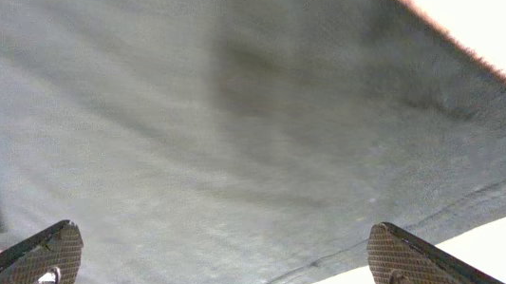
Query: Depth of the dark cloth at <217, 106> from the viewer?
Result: 180 mm.
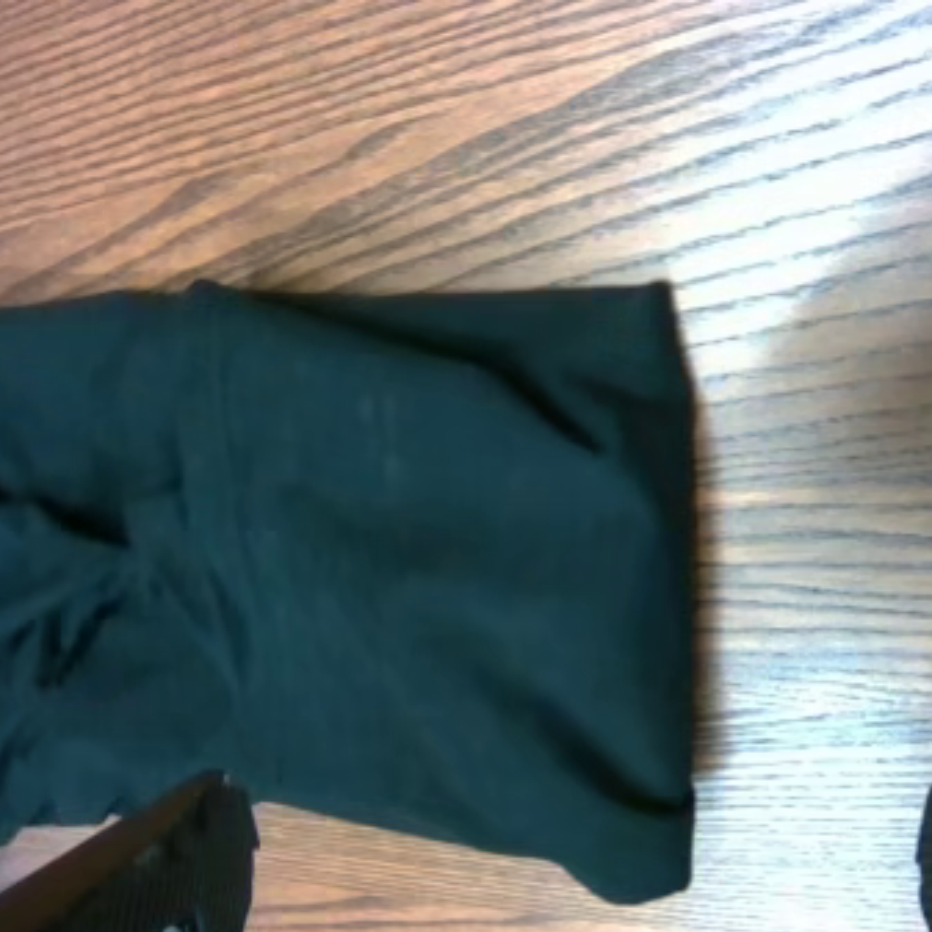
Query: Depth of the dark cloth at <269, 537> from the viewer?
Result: 301 mm.
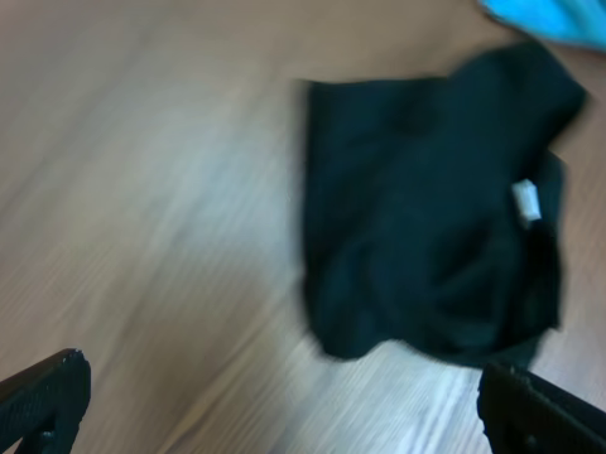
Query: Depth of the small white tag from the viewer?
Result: 327 mm.
